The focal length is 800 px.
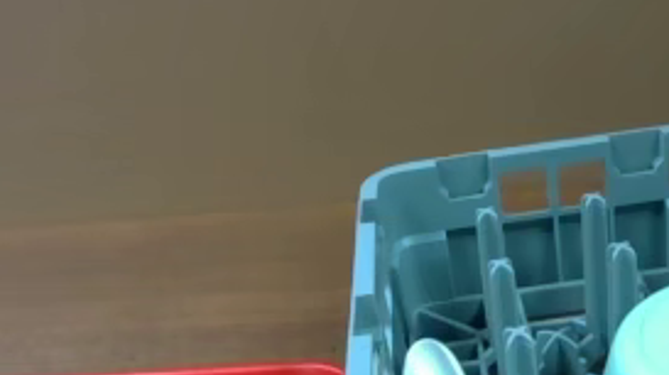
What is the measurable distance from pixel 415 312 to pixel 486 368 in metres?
0.060

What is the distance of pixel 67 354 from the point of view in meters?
0.522

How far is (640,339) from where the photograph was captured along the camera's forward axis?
26.1 centimetres

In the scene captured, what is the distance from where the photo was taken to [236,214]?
68.0cm

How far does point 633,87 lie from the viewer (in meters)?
0.575

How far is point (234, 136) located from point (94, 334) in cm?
19.6

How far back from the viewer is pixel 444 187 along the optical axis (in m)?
0.429

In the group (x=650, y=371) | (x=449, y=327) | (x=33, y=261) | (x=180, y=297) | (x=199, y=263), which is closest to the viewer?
(x=650, y=371)

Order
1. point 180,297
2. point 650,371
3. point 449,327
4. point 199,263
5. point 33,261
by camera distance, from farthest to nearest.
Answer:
point 33,261 > point 199,263 > point 180,297 > point 449,327 > point 650,371

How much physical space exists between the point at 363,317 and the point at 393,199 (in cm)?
12.7

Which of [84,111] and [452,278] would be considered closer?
[452,278]

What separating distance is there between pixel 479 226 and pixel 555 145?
6.2 centimetres

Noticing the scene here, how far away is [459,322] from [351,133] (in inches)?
9.35

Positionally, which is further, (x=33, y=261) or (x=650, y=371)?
(x=33, y=261)

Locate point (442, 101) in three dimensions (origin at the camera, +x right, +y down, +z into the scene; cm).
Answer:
(8.5, -6.6, 61.0)

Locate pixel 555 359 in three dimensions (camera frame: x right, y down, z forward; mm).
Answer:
(106, 82, 368)

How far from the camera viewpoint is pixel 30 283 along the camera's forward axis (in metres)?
0.630

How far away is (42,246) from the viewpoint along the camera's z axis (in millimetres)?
691

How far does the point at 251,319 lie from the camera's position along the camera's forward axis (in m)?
0.518

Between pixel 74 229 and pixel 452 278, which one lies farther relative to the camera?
pixel 74 229

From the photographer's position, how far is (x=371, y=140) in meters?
0.635

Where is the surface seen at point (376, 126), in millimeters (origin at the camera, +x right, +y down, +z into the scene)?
(35, -48, 628)

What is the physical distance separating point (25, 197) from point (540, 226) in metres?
0.471
